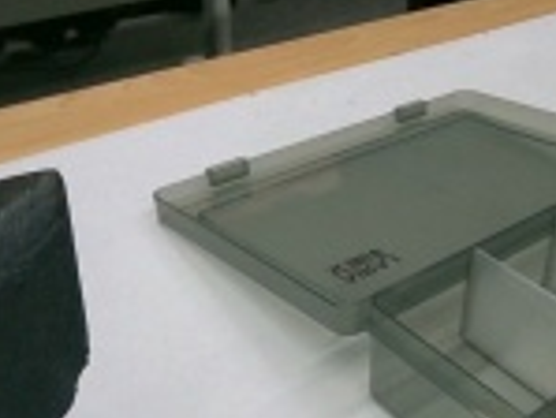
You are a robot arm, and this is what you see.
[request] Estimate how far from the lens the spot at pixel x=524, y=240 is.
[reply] 11.4 inches.
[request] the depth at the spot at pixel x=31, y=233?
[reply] 3.6 inches.
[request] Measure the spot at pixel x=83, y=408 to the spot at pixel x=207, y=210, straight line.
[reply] 4.8 inches.
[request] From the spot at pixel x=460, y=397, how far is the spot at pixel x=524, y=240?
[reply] 3.4 inches.
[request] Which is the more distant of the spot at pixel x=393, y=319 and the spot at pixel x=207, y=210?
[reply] The spot at pixel x=207, y=210.
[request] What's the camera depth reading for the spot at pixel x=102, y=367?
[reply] 11.4 inches.
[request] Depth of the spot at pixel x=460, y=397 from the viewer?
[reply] 8.8 inches.
